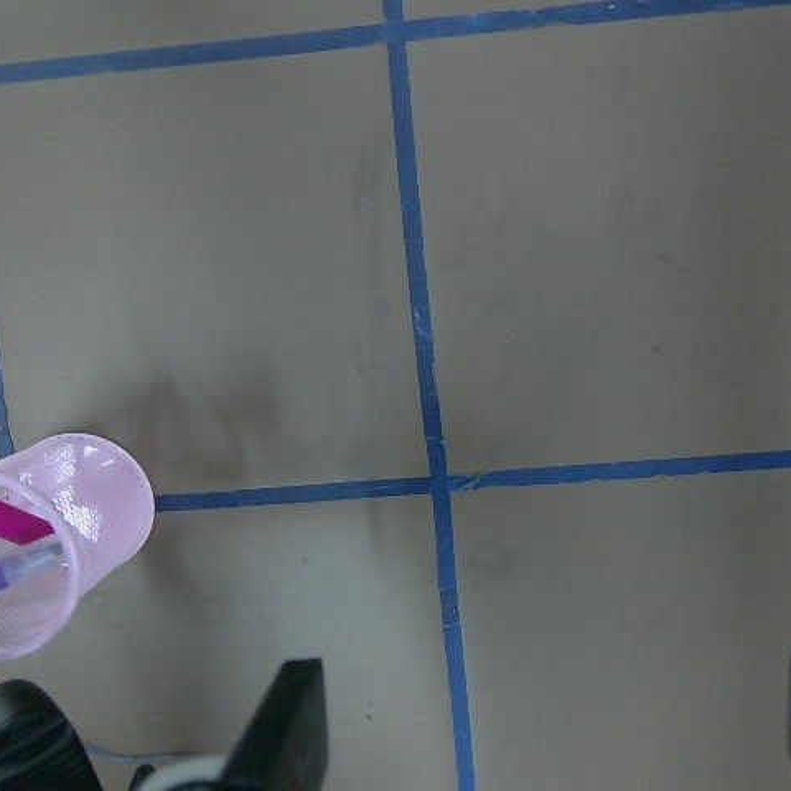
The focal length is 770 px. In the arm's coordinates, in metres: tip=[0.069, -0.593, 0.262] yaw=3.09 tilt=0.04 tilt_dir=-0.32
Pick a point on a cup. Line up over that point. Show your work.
Cup: at (76, 485)
Where the gripper would land: (537, 451)
Gap right in the picture ≈ -0.228 m
Gap up in the picture ≈ -0.003 m
Picture right, in the arm's axes = (cos(yaw), sin(yaw)) = (cos(3.09), sin(3.09)) = (-0.999, 0.052)
Picture up, in the arm's axes = (-sin(yaw), cos(yaw)) = (-0.052, -0.999)
Move = gap right × picture right + gap up × picture up = -0.228 × (-0.999, 0.052) + (-0.003) × (-0.052, -0.999) = (0.228, -0.009) m
Goal = tip + move = (0.069, -0.593) + (0.228, -0.009) = (0.297, -0.602) m
Distance to move = √(0.228² + (-0.009)²) = 0.228 m
Lined up to begin with (within 0.02 m)? 0.228 ≥ 0.02, so no
